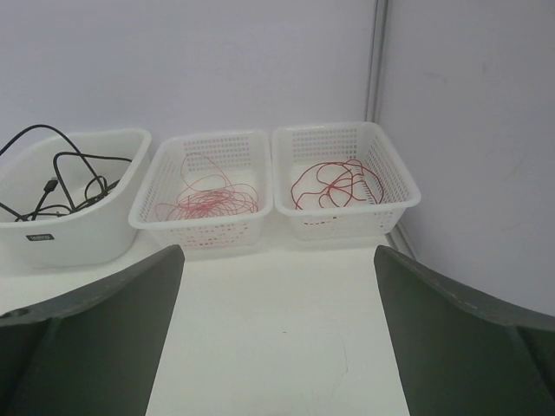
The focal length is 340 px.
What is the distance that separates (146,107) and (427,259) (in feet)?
2.34

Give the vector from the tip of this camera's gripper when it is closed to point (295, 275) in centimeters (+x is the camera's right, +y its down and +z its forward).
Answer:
(3.2, 9.6, 46.6)

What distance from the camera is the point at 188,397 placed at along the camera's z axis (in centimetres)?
46.2

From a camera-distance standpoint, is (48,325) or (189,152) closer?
(48,325)

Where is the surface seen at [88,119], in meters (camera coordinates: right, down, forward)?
(-0.462, -0.227, 0.814)

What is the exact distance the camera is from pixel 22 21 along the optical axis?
26.72 inches

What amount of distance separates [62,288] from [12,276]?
0.422ft

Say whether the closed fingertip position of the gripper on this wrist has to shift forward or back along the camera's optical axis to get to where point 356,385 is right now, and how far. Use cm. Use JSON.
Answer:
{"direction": "forward", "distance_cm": 30.9}

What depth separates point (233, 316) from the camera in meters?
0.56

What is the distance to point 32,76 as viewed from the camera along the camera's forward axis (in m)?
0.74

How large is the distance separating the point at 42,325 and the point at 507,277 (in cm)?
50.6

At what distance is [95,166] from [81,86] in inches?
7.77

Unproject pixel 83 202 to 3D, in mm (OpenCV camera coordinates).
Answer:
(-467, -24, 805)

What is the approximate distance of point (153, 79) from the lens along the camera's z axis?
30.35 inches

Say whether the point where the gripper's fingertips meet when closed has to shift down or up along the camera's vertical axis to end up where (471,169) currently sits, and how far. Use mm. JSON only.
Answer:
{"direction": "up", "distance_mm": 80}

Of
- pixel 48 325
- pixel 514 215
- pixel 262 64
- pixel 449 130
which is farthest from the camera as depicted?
pixel 262 64

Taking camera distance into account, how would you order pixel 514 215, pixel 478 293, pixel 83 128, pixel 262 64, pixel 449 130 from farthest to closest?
pixel 83 128, pixel 262 64, pixel 449 130, pixel 514 215, pixel 478 293

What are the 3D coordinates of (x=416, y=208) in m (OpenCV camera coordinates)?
(0.275, -0.008, 0.672)

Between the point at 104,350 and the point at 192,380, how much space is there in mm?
452

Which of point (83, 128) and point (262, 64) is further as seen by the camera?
point (83, 128)

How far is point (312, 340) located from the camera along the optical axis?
515mm

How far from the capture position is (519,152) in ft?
1.29

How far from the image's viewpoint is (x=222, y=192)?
0.82 metres

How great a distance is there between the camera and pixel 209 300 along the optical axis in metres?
0.59

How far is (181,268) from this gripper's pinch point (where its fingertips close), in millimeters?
43

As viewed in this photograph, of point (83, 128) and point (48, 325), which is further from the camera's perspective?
point (83, 128)

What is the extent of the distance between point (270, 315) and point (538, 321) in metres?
0.52
